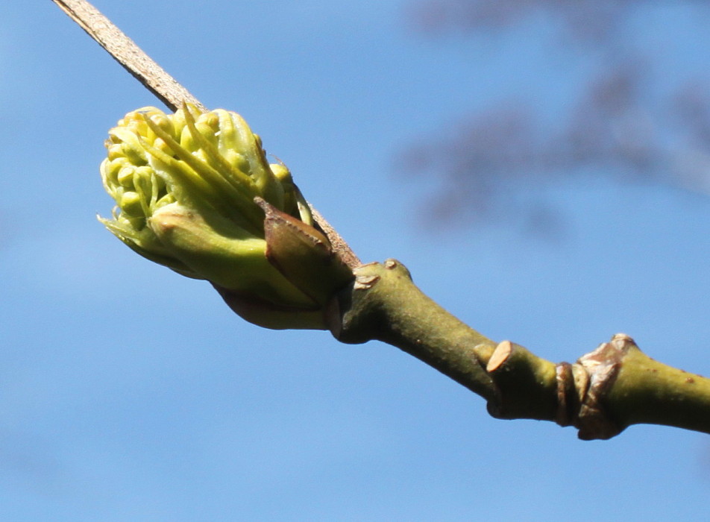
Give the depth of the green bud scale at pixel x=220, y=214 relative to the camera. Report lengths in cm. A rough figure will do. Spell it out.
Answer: Eleven centimetres.
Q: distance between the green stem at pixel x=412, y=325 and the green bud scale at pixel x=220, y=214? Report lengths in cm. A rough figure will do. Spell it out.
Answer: Two centimetres.
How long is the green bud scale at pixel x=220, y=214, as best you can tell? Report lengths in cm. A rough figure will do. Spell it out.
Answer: Two centimetres.
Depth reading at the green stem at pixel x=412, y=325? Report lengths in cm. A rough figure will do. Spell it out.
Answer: Ten centimetres.
